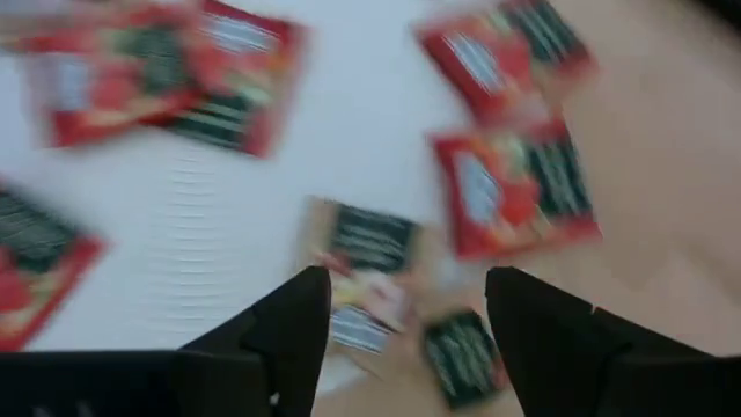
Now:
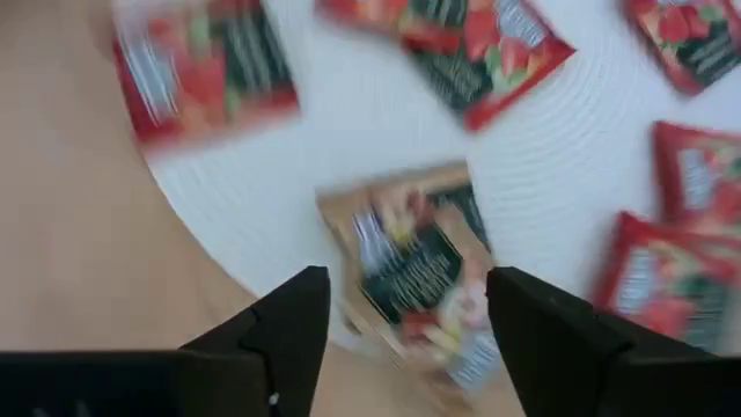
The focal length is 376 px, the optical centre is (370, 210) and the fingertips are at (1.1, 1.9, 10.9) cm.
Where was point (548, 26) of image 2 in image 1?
[259, 16]
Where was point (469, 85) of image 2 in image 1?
[232, 118]
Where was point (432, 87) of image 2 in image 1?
[200, 141]
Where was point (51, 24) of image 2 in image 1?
out of view
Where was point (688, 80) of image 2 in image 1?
out of view
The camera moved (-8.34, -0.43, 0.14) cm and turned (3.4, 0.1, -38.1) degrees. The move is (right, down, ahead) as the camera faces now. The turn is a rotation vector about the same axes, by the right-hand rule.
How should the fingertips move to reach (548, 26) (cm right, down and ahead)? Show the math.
Match in image 1: (259, 16)
Lens distortion: small
Without the rotation = (259, 16) rotated by (-3.4, -0.1, 38.1) degrees = (394, 16)
Shift in x = 394 - 548 = -154 px
Pixels from centre = 394 - 370 = 24 px
Depth = (focal length * move right - pixels from centre * move ahead) / shift = (376 * (-8.34) - 24 * 0.14) / (-154) = (-3135.84 - 3.36) / (-154) = -3139.2 / (-154) = 20.4 cm
Right of the camera = (x - centre x) * depth / focal length = (548 - 370) * 20.4 / 376 = 9.7 cm
Down from the camera = (y - centre y) * depth / focal length = (26 - 210) * 20.4 / 376 = -10.0 cm
From the fingertips = (right, down, depth) - fingertips = (9.7, -10.0, 20.4) - (1.1, 1.9, 10.9) = (8.6, -11.9, 9.5) cm
Is that point where the fingertips would close? no
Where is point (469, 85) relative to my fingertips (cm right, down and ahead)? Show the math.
Match in image 1: (232, 118)
Lens distortion: small
Without the rotation = (232, 118) rotated by (-3.4, -0.1, 38.1) degrees = (311, 76)
Shift in x = 311 - 469 = -158 px
Pixels from centre = 311 - 370 = -59 px
Depth = (focal length * move right - pixels from centre * move ahead) / shift = (376 * (-8.34) - (-59) * 0.14) / (-158) = (-3135.84 - (-8.26)) / (-158) = -3127.58 / (-158) = 19.8 cm
Right of the camera = (x - centre x) * depth / focal length = (469 - 370) * 19.8 / 376 = 5.2 cm
Down from the camera = (y - centre y) * depth / focal length = (85 - 210) * 19.8 / 376 = -6.6 cm
From the fingertips = (right, down, depth) - fingertips = (5.2, -6.6, 19.8) - (1.1, 1.9, 10.9) = (4.1, -8.5, 8.9) cm
Is that point where the fingertips would close? no
